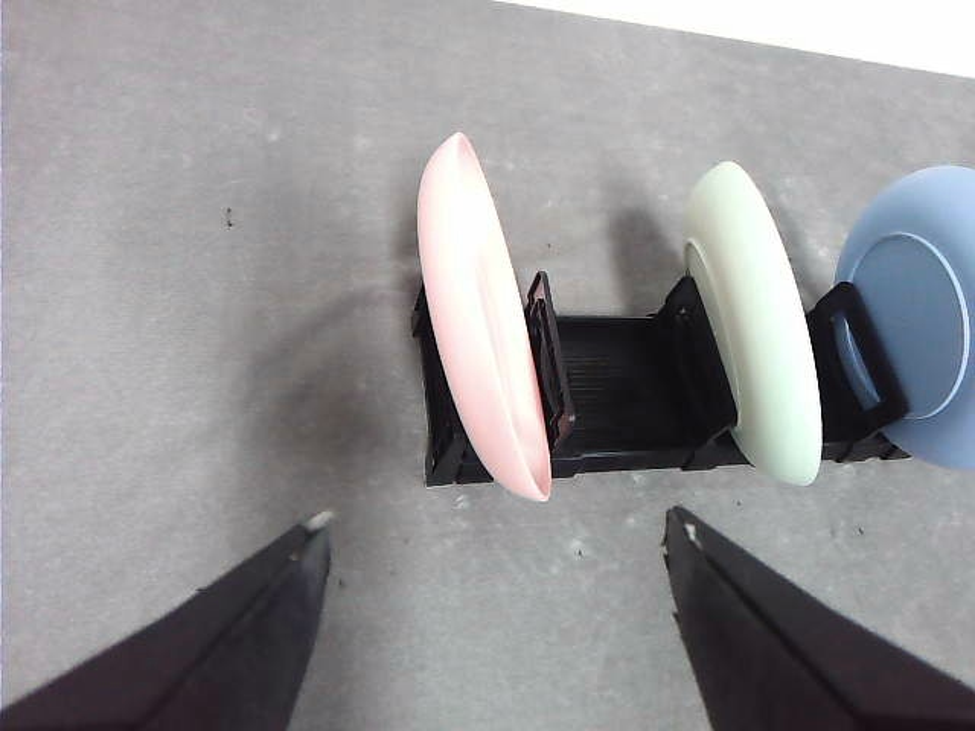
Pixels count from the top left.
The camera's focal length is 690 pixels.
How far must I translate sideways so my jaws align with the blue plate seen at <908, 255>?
25.9 centimeters to the right.
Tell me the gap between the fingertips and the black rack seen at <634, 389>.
38.2 centimeters.
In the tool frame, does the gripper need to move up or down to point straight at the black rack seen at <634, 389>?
Down.
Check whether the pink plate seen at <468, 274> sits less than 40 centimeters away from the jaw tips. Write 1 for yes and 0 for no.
1
